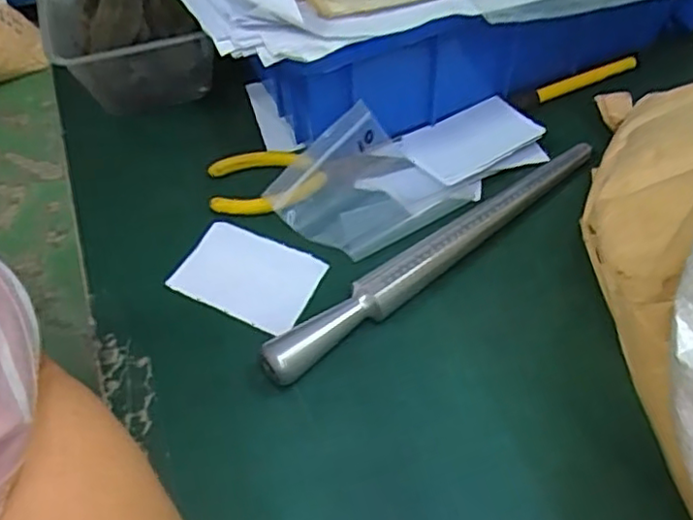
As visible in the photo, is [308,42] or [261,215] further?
[261,215]

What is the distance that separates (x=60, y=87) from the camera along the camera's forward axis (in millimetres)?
441

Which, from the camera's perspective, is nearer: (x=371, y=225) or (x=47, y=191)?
(x=371, y=225)

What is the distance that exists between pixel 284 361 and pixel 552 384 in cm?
13.3

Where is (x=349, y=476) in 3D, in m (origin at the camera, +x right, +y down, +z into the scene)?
(0.001, 0.100, 0.298)

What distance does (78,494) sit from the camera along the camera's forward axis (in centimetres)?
23.9

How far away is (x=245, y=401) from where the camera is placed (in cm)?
32.2

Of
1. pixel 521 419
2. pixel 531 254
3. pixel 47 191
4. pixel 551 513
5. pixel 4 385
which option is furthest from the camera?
pixel 47 191

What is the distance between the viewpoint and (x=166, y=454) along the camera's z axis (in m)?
0.308

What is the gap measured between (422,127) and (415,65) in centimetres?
5.6

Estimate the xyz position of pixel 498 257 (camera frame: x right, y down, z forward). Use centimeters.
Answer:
(8.5, -0.1, 36.3)

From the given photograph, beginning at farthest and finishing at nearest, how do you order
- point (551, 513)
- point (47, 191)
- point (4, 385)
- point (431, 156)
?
point (47, 191)
point (431, 156)
point (551, 513)
point (4, 385)

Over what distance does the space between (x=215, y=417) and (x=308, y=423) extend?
1.79 inches

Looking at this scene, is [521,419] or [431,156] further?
[431,156]

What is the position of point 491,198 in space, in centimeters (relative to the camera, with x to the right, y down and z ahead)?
(8.4, -3.5, 37.4)

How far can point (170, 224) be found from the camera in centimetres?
40.1

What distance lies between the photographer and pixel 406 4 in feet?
1.161

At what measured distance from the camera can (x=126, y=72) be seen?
43.1 cm

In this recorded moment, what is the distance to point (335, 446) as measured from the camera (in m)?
0.307

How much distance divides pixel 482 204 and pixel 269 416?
0.167 m

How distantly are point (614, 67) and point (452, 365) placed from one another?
25.7cm

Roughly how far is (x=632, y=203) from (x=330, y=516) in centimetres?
18.7

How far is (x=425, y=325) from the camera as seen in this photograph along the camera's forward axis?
1.119 feet
